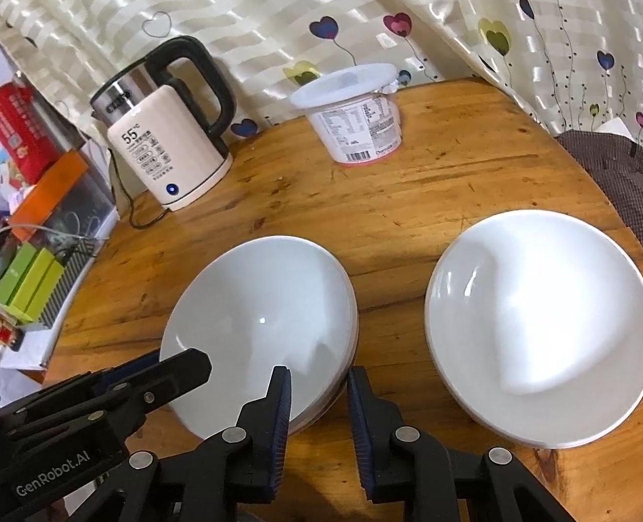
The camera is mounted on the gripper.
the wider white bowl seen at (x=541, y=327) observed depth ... 13 centimetres.
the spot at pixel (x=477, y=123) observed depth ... 31 centimetres.
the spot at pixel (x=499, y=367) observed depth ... 13 centimetres.
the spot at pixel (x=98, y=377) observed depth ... 13 centimetres.
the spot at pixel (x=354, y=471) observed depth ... 14 centimetres.
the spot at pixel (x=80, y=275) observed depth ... 53 centimetres.
